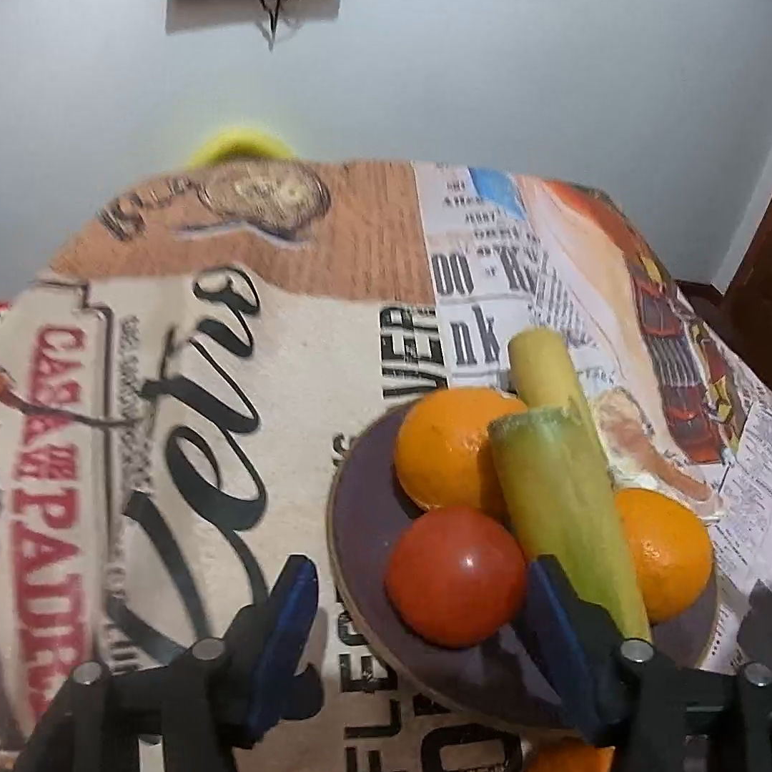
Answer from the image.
> How wide is the red tomato @ (x=457, y=570), for grasping purposes in centimeters? No need to be exact.
Approx. 5 cm.
> Using depth, how far is the red tomato @ (x=457, y=570) from the dark round plate @ (x=493, y=679) in centimeters? No need to be exact.
Approx. 5 cm.
